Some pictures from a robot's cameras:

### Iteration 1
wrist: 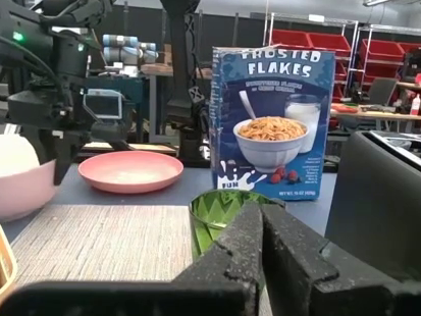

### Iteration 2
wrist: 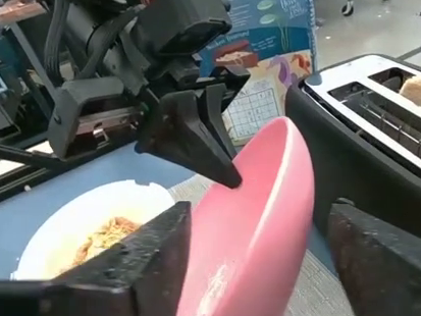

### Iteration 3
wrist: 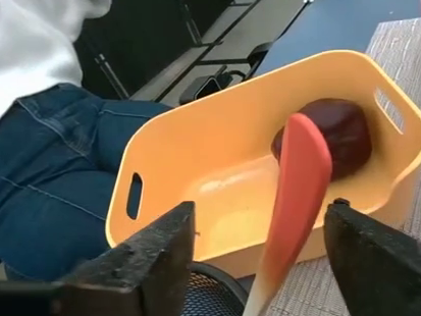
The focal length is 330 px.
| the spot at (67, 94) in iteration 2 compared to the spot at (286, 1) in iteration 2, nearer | spot at (67, 94) in iteration 2 |
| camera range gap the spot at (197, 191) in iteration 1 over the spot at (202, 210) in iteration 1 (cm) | 27.0 |
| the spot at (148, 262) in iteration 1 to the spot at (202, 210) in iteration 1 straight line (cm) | 11.1 |
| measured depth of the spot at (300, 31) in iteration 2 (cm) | 46.5 |
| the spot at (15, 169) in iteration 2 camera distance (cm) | 68.2 |
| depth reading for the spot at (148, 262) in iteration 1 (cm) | 39.8 |
